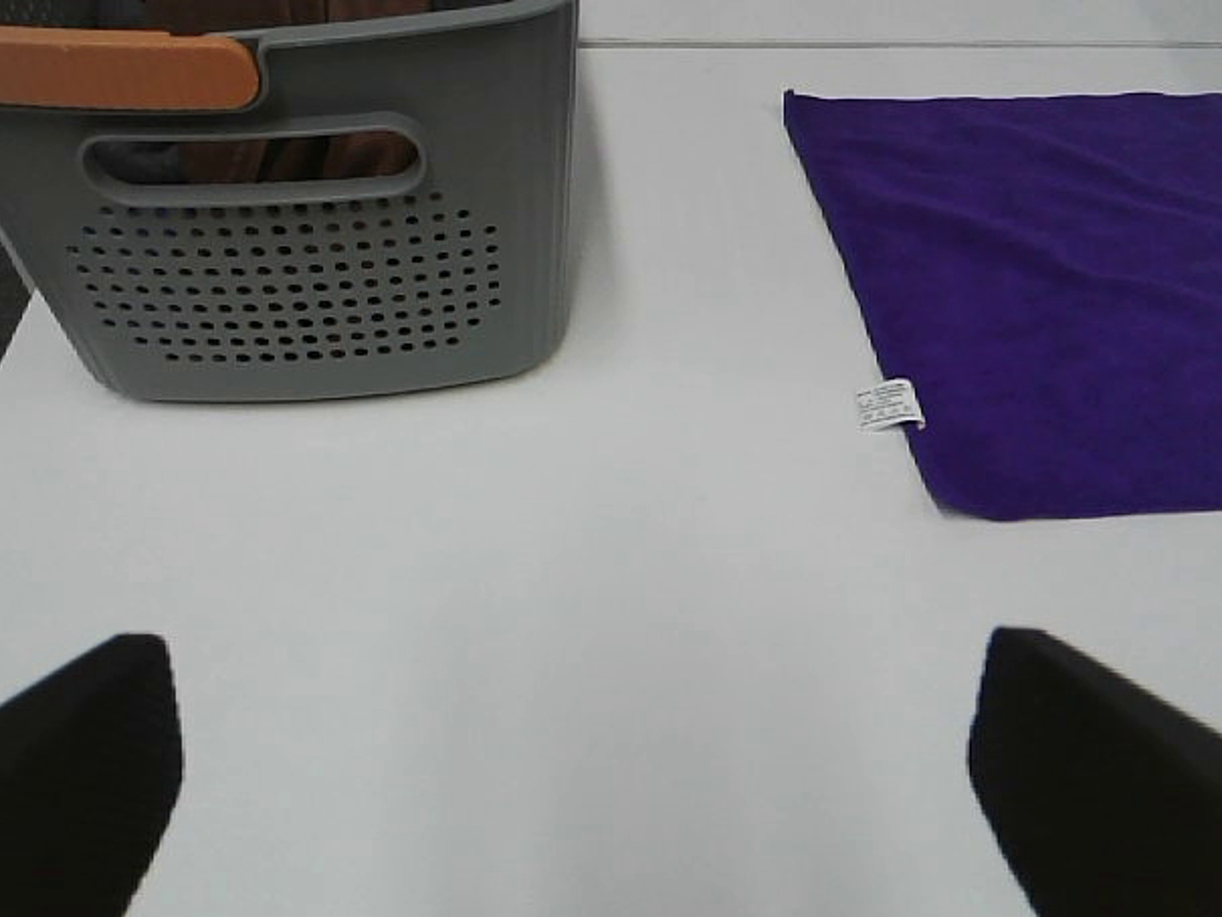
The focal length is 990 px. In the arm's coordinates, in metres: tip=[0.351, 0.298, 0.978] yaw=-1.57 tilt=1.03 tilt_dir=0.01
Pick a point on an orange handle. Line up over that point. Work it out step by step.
Orange handle: at (97, 71)
Where the gripper would land: below the image
Gap right in the image ≈ -0.151 m
Gap up in the image ≈ 0.238 m
Image right, in the arm's axes = (cos(yaw), sin(yaw)) = (cos(-1.57), sin(-1.57)) = (0.001, -1.000)
Image up, in the arm's axes = (-sin(yaw), cos(yaw)) = (1.000, 0.001)
Move = gap right × image right + gap up × image up = -0.151 × (0.001, -1.000) + 0.238 × (1.000, 0.001) = (0.238, 0.151) m
Goal = tip + move = (0.351, 0.298) + (0.238, 0.151) = (0.589, 0.449) m
Length of the move = √(0.238² + 0.151²) = 0.282 m
Lined up already (within 0.02 m)? 0.282 ≥ 0.02, so no
